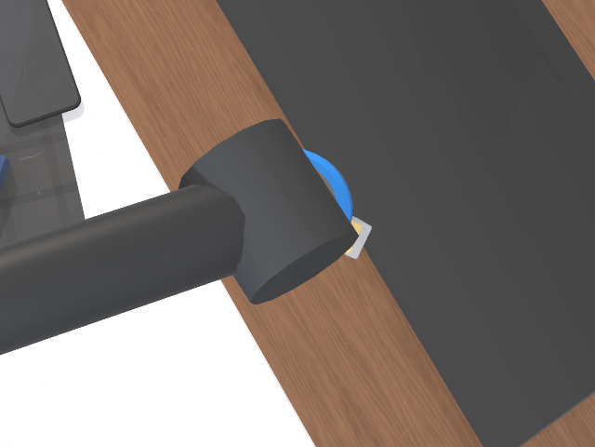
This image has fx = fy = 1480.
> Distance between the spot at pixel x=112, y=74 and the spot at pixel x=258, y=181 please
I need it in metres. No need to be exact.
1.3 m
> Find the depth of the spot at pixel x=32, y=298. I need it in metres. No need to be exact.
0.8 m
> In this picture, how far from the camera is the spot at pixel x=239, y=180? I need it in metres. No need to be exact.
0.8 m
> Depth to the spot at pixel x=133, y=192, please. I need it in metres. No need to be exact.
1.4 m
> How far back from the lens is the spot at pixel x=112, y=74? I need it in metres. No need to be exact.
2.1 m
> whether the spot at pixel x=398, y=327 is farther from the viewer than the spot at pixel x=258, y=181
Yes
